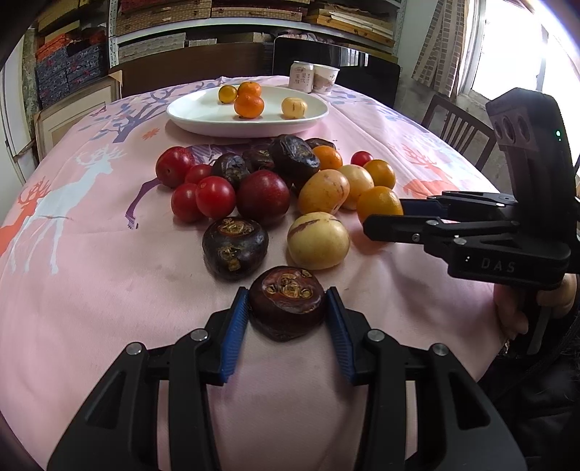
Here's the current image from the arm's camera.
Q: I need to know: is the surface at (x=245, y=292) over 0.2 m from the camera? True or false?
A: False.
Q: camera to the surface at (x=112, y=199) longer than camera to the surface at (x=230, y=238)? True or false?
A: True.
Q: In this picture, how far from the camera is the surface at (x=131, y=197), in metres?
A: 0.177 m.
Q: What is the distance between the camera and the surface at (x=358, y=328), in metres?
A: 0.084 m.
Q: From where this photo was taken, how far away is the surface at (x=329, y=198), in metres?
A: 0.151 m.
